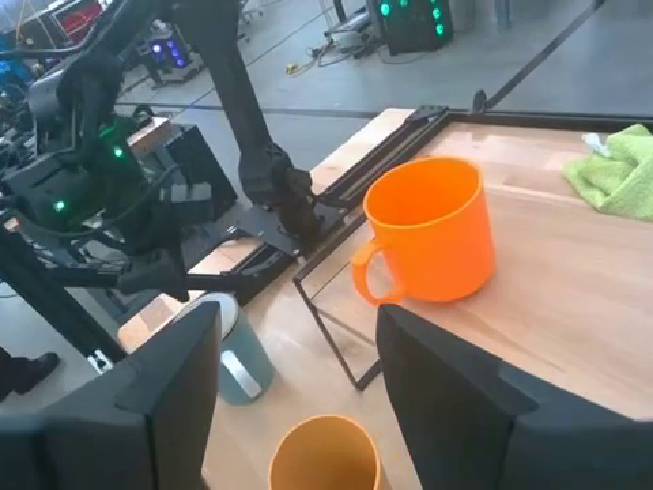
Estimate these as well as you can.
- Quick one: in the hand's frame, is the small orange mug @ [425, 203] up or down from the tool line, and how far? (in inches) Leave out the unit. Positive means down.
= 1.7
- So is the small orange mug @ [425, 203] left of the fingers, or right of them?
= right
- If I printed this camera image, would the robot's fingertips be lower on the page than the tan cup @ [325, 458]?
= no
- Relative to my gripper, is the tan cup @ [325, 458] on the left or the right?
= right
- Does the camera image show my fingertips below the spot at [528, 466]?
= no
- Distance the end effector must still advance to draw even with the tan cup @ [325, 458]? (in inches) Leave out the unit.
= 7.2
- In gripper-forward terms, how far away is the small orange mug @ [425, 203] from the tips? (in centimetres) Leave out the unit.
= 26.3
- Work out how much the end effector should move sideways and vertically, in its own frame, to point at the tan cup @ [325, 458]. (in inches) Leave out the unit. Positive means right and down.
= (1.4, 9.3)
